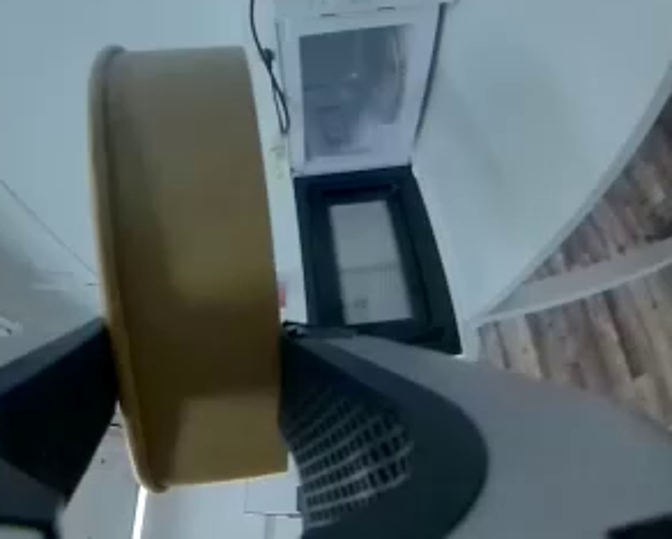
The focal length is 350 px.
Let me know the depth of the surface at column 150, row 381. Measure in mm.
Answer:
100 mm
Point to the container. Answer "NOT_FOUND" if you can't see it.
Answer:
column 189, row 268
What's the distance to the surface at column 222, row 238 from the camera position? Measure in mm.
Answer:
98 mm
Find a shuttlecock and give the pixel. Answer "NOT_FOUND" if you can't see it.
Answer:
NOT_FOUND
